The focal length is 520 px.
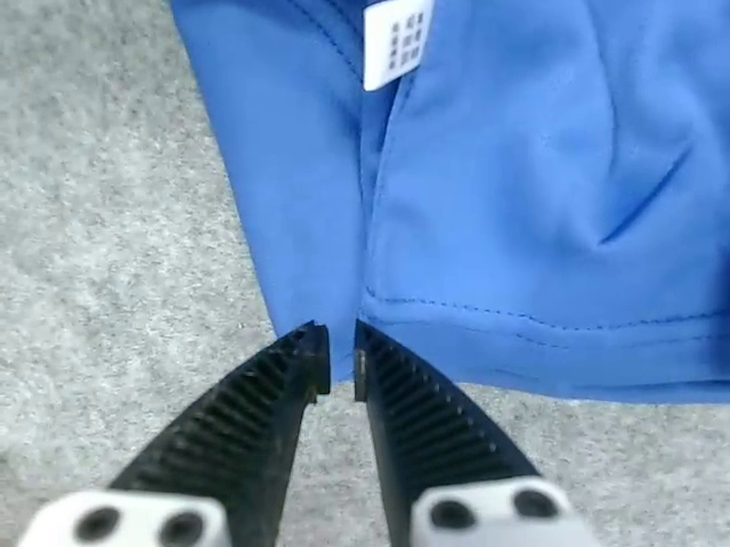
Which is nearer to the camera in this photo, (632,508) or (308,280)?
(308,280)

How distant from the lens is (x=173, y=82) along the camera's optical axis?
5.42 inches

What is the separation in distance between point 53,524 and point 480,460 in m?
0.07

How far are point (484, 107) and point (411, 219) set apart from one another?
0.113 feet

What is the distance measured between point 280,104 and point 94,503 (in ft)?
0.33

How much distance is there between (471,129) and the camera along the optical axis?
137 millimetres

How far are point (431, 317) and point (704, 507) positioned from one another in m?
0.15

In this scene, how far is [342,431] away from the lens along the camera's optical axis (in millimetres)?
192

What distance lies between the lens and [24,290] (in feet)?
0.56

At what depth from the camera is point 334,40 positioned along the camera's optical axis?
130mm

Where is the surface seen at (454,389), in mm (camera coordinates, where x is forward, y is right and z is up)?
(107, 20, -25)

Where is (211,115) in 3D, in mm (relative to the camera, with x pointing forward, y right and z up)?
(138, -39, 40)

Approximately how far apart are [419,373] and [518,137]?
2.71 inches

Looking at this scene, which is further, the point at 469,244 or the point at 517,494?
the point at 469,244

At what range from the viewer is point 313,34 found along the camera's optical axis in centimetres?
13.0

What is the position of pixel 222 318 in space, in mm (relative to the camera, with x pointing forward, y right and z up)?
(171, -45, -17)

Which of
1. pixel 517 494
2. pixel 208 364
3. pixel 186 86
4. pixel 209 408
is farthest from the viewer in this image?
pixel 208 364

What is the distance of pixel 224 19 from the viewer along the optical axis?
0.13 m

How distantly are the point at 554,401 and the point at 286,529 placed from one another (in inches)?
4.90

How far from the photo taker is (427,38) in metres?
0.13

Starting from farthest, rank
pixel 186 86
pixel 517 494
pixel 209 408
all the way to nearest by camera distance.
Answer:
pixel 186 86
pixel 209 408
pixel 517 494

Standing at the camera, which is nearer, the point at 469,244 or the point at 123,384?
the point at 469,244

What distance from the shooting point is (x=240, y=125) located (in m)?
0.14
